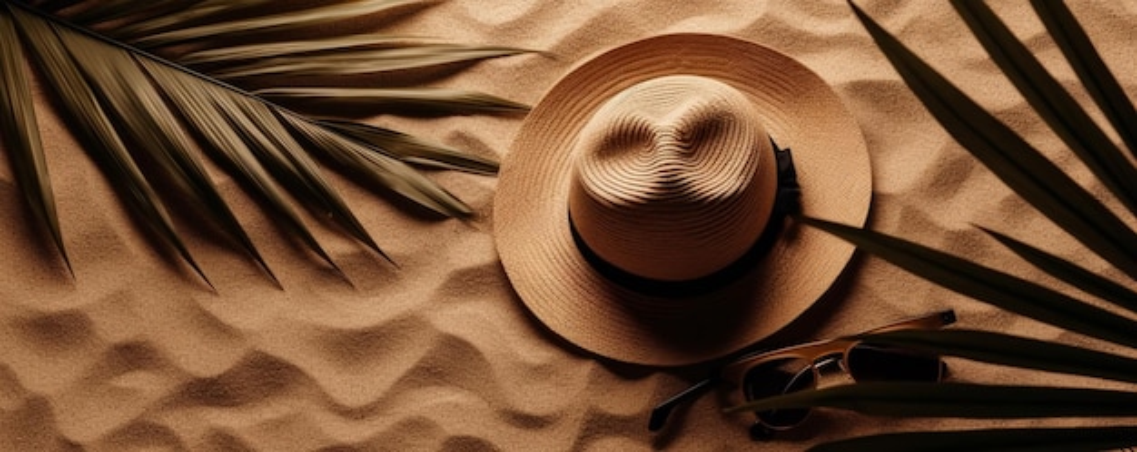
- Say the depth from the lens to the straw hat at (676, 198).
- 1.4m
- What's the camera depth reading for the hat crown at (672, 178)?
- 1.4m
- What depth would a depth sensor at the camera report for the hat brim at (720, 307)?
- 1.5m
